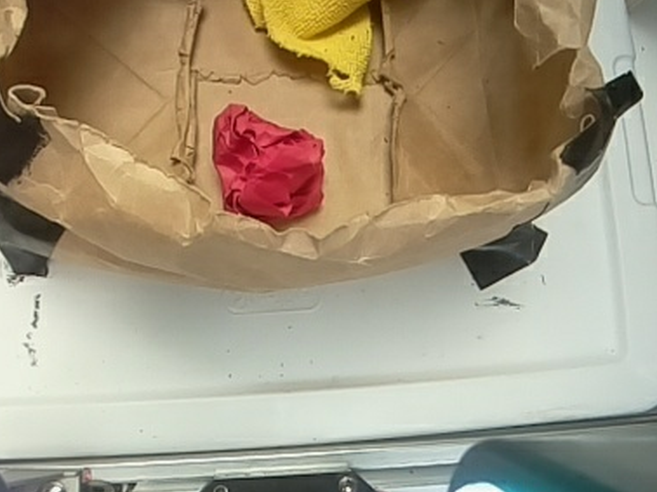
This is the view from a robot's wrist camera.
Prompt: What distance separates point 150,369 from the camera?
[a] 276 mm
[b] 487 mm
[c] 157 mm
Response: [a]

Prompt: Point 362,21: less than 410 mm from camera?
[a] No
[b] Yes
Response: [b]

Prompt: What's the depth of point 329,53 in this frame?
[a] 1131 mm
[b] 299 mm
[c] 582 mm
Response: [b]

Prompt: I'd like the distance from the camera to point 378,423.
[a] 516 mm
[b] 288 mm
Response: [b]

Prompt: what is distance of point 331,395 to the camera
[a] 604 mm
[b] 287 mm
Response: [b]

